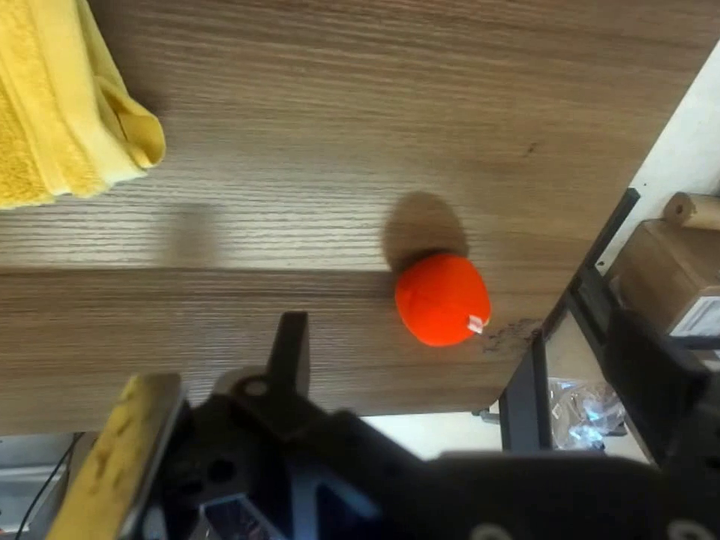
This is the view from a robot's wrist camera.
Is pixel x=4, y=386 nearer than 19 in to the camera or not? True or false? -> true
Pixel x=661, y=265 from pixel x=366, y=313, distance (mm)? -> 1051 mm
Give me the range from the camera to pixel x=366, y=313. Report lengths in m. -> 0.342 m
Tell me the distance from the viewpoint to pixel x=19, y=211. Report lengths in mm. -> 254 mm
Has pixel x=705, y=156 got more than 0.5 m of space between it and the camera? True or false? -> true
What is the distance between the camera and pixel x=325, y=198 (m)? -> 0.274 m
